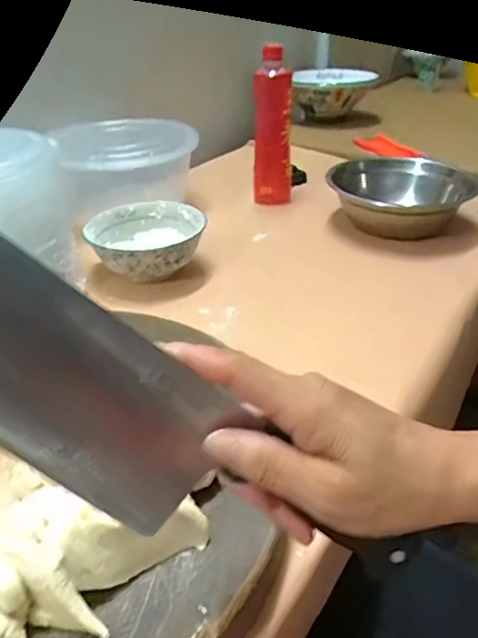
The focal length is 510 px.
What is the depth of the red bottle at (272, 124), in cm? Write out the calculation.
Opposite edges: (273, 43), (272, 205)
True size ≈ 25.2 cm
Apparent size = √((273 - 272)² + (205 - 43)²) = 162 px
Depth = focal length · true size / apparent size = 510 · 25.2 / 162 = 79.3 cm
